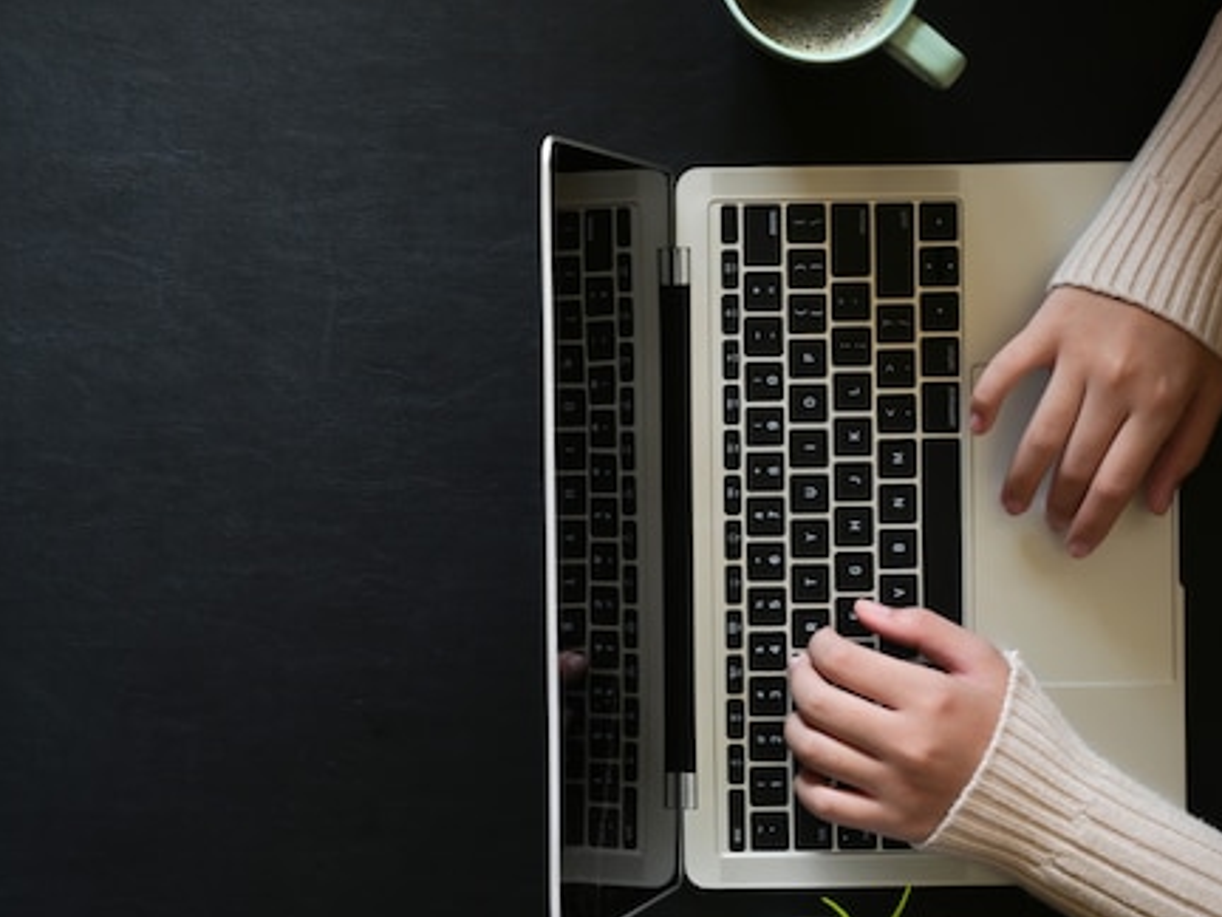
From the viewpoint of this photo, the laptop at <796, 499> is 100.0 centimeters away.
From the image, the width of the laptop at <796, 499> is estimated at 30.3 centimeters.
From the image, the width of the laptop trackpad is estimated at 12.7 centimeters.
